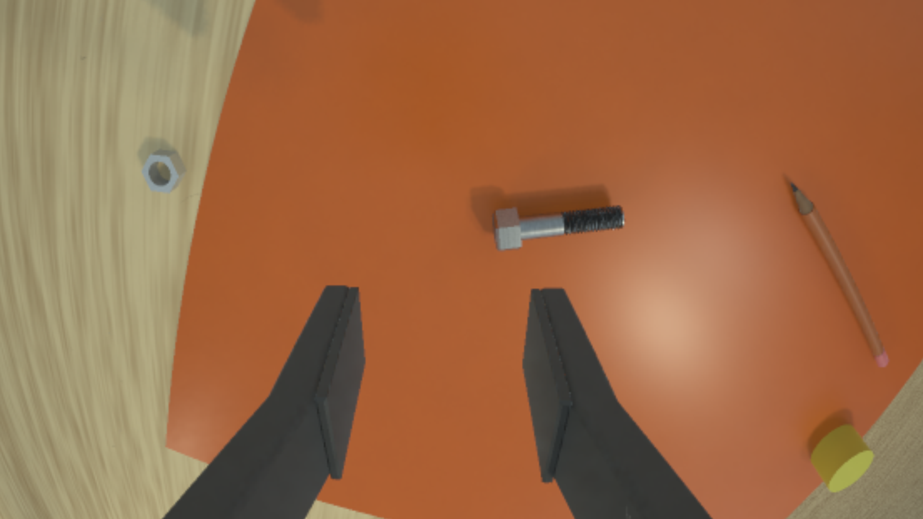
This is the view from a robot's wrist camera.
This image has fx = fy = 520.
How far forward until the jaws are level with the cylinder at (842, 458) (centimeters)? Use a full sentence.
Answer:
Along the gripper's pointing direction, the cylinder at (842, 458) lies ahead of the fingertips by 6.6 cm.
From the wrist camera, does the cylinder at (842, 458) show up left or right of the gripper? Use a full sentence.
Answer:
To line up with the cylinder at (842, 458), the gripper must shift right.
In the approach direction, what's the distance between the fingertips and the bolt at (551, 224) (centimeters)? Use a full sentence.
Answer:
Looking down the gripper's axis, the fingertips are behind the bolt at (551, 224) by 7.2 cm.
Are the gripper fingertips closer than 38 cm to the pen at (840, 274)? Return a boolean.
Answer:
true
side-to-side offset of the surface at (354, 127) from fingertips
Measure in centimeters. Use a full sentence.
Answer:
The off-center distance of the surface at (354, 127) from the gripper centerline is 2.8 cm left.
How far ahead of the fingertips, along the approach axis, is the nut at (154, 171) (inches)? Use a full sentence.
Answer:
Counting only the direction the gripper points, the nut at (154, 171) is ahead of the jaw tips by 3.0 in.
